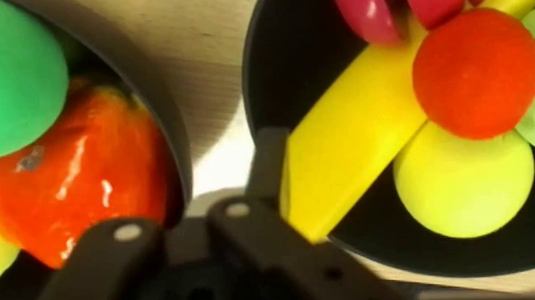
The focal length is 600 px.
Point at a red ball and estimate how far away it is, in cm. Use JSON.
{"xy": [477, 75], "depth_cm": 20.2}
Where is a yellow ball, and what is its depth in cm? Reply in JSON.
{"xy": [465, 191], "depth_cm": 25.4}
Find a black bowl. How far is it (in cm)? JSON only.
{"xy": [290, 51], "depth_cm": 24.4}
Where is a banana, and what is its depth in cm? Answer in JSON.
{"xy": [351, 138], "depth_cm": 23.1}
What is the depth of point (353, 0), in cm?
20.8
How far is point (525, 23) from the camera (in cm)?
23.3
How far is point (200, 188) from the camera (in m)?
0.321
